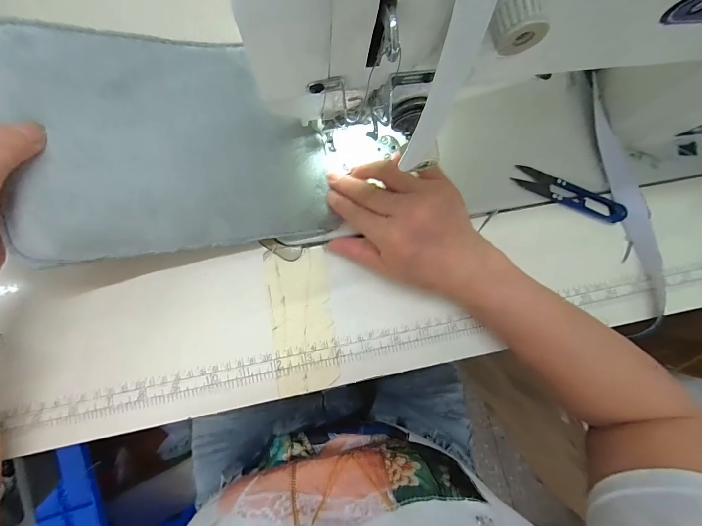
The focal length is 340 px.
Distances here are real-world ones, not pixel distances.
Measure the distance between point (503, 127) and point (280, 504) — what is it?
0.348 metres

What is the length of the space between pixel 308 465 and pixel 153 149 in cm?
25.2

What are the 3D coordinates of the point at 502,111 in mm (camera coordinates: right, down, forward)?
(139, -139, 310)

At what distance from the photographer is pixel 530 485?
3.399ft

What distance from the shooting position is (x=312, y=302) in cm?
28.9

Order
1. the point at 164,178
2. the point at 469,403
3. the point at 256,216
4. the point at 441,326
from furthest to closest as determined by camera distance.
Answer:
the point at 469,403
the point at 441,326
the point at 256,216
the point at 164,178

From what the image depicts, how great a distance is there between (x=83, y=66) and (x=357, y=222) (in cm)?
21.2

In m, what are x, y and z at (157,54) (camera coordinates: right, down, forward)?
(-0.141, -0.152, 0.247)

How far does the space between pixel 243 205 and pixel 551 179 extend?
0.272 m

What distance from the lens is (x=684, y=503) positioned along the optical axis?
0.617ft

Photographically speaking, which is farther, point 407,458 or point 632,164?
point 632,164

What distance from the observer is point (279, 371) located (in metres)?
0.283

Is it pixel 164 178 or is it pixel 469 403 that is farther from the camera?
pixel 469 403

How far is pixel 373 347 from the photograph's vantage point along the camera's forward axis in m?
0.291

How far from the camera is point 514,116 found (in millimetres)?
310

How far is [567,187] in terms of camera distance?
1.014 feet

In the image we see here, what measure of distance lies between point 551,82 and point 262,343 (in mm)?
348

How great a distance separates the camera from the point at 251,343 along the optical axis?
0.283 meters

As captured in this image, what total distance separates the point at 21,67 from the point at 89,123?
0.048m

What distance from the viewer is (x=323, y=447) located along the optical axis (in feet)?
1.041

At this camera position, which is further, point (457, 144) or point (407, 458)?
point (457, 144)

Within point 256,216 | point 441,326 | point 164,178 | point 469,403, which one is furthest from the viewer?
point 469,403

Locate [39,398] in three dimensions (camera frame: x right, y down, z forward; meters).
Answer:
(-0.242, 0.106, 0.263)
